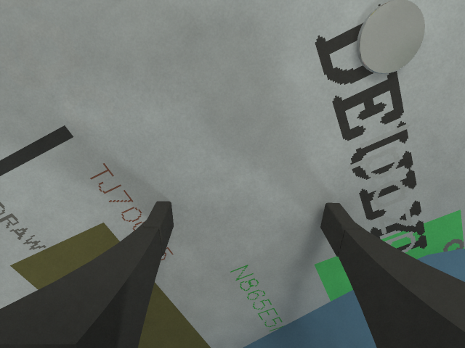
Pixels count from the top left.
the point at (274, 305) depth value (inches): 5.6
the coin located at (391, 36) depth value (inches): 3.3
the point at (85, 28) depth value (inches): 3.2
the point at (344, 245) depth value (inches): 3.7
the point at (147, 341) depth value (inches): 5.9
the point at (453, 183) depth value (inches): 4.4
